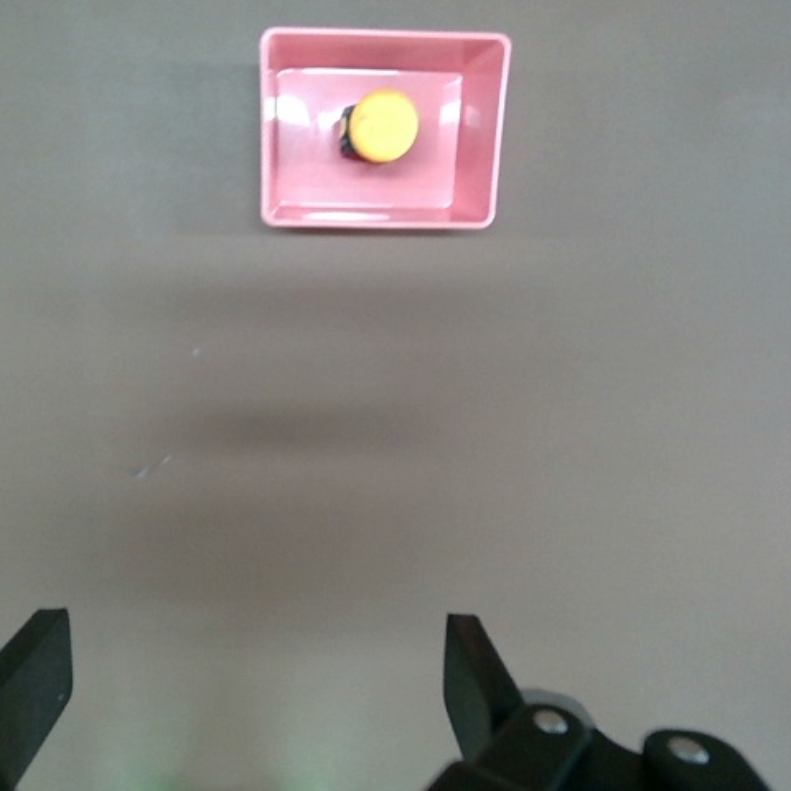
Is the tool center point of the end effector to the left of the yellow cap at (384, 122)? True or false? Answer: True
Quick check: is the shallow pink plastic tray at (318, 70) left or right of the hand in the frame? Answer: right
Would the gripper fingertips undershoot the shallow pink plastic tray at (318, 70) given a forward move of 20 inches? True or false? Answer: False
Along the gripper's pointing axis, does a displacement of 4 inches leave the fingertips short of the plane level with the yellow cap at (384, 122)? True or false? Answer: True
